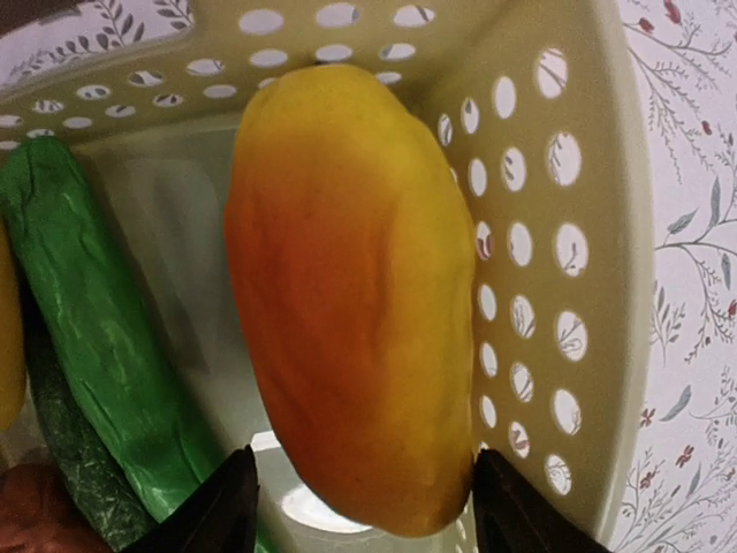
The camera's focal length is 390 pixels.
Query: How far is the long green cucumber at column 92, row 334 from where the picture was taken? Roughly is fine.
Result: ~9 centimetres
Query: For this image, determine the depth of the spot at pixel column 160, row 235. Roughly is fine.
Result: ~11 centimetres
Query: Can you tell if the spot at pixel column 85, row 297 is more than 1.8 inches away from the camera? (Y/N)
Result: Y
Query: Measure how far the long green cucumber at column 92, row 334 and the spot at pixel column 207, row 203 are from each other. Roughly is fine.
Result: ~5 centimetres
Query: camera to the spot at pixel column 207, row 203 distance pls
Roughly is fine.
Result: ~11 centimetres
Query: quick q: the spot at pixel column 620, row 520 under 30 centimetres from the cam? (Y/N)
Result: Y
